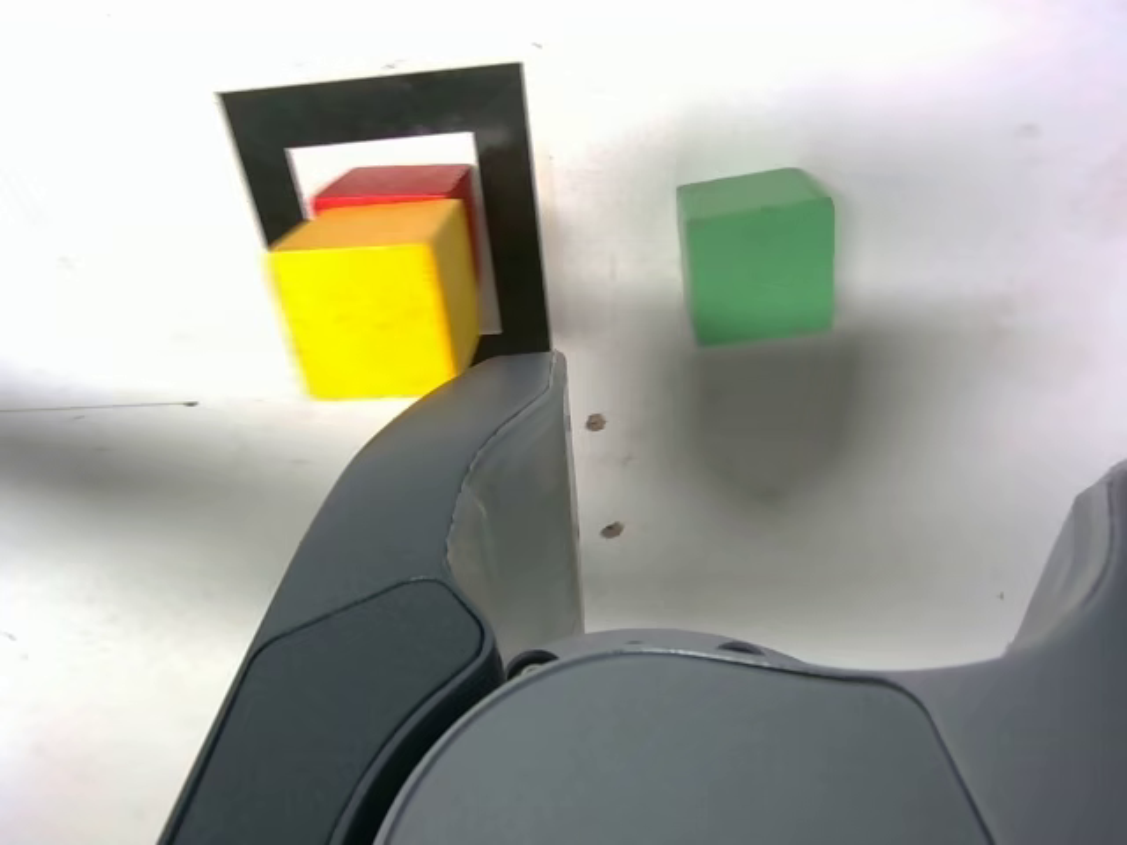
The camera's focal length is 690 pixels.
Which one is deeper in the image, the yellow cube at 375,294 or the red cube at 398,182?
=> The red cube, it's more distant.
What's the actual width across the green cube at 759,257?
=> Around 4.2 cm across.
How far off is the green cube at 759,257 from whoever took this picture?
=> I'd estimate 19.5 cm.
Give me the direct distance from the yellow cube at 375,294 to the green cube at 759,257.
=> 10.7 cm
